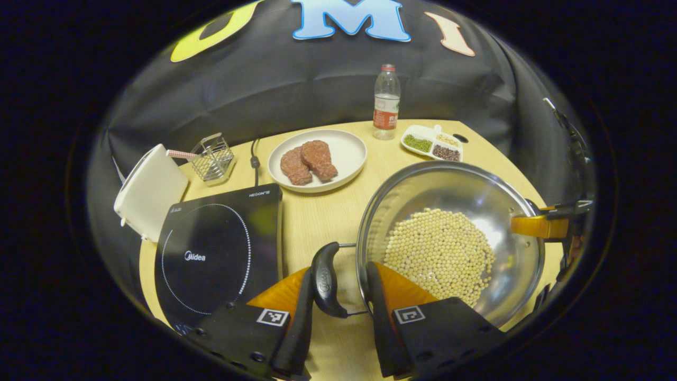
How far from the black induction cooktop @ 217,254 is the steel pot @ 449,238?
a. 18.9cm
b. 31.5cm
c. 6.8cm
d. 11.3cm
b.
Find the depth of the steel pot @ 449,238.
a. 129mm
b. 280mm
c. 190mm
c.
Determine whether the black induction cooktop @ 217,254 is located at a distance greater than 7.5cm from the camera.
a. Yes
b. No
a.
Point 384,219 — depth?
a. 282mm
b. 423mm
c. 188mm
c.
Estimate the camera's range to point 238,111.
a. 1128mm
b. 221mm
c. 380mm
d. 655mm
c.
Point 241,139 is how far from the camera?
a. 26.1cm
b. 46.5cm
b.
